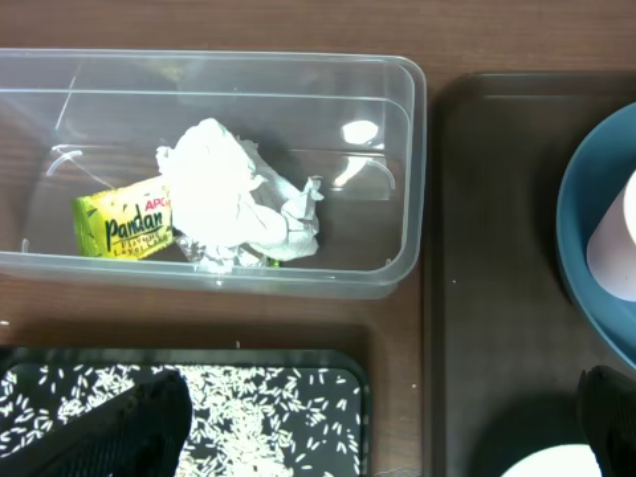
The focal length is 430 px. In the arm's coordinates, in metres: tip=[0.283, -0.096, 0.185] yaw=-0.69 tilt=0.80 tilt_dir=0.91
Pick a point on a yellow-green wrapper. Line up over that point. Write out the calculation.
Yellow-green wrapper: pixel (122, 216)
Going straight down, the gripper lands at: (387, 391)
Offset right in the image: about -0.191 m
Offset up in the image: about 0.117 m
Image right, in the arm's axes = (cos(yaw), sin(yaw)) = (cos(-0.69), sin(-0.69)) = (0.771, -0.637)
Image up, in the arm's axes = (-sin(yaw), cos(yaw)) = (0.637, 0.771)
Move = offset right * image right + offset up * image up = -0.191 * (0.771, -0.637) + 0.117 * (0.637, 0.771) = (-0.073, 0.212) m
Target = tip + move = (0.283, -0.096) + (-0.073, 0.212) = (0.210, 0.116) m
Length of the move = sqrt((-0.073)^2 + 0.212^2) = 0.224 m
Lined up before the move (within 0.02 m)? 0.224 >= 0.02, so no
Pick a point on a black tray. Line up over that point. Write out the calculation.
Black tray: pixel (512, 346)
Going straight down, the gripper lands at: (387, 391)
Offset right in the image: about 0.081 m
Offset up in the image: about 0.028 m
Image right, in the arm's axes = (cos(yaw), sin(yaw)) = (cos(-0.69), sin(-0.69)) = (0.771, -0.637)
Image up, in the arm's axes = (-sin(yaw), cos(yaw)) = (0.637, 0.771)
Move = offset right * image right + offset up * image up = 0.081 * (0.771, -0.637) + 0.028 * (0.637, 0.771) = (0.080, -0.030) m
Target = tip + move = (0.283, -0.096) + (0.080, -0.030) = (0.363, -0.126) m
Length of the move = sqrt(0.080^2 + (-0.030)^2) = 0.085 m
Lined up before the move (within 0.02 m)? 0.085 >= 0.02, so no
